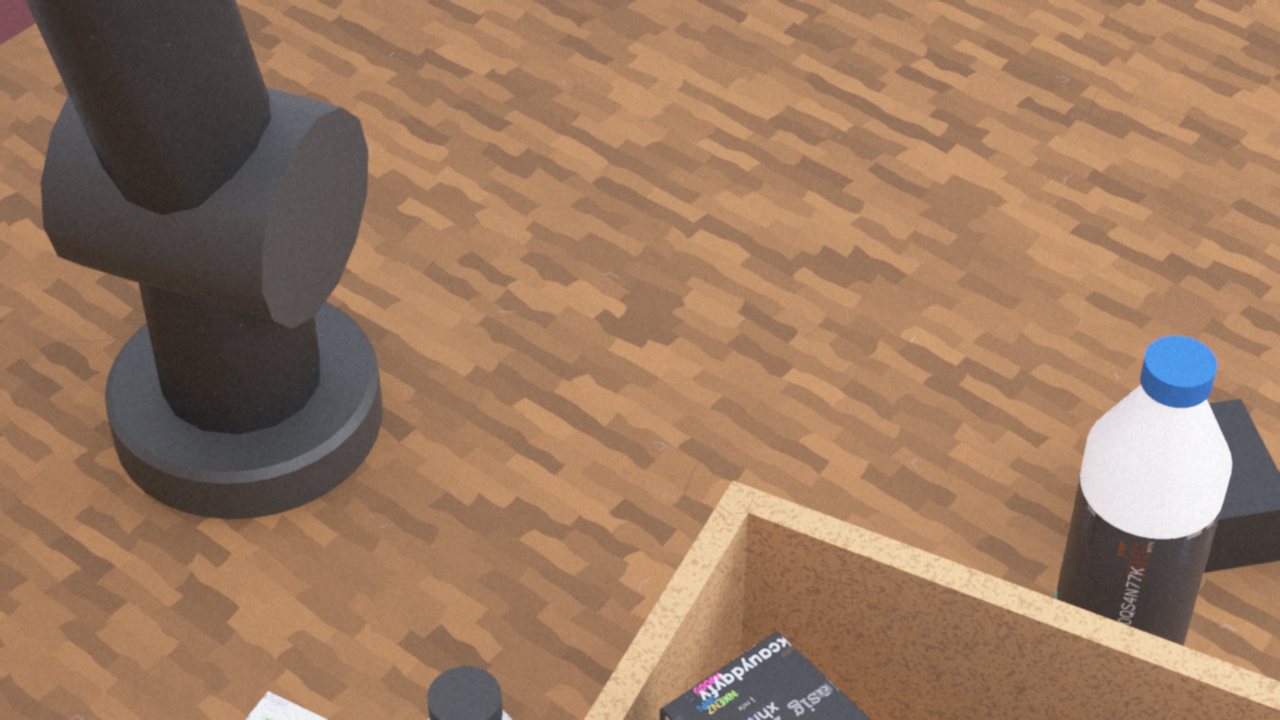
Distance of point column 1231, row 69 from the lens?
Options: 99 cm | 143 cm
143 cm
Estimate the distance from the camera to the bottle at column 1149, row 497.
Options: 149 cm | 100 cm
100 cm
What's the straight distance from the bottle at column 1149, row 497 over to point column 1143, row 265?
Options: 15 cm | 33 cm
33 cm
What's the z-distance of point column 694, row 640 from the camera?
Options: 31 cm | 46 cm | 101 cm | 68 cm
101 cm
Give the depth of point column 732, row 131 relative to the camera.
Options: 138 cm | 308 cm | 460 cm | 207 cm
138 cm
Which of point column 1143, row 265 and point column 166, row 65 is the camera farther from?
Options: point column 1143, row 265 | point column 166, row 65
point column 1143, row 265
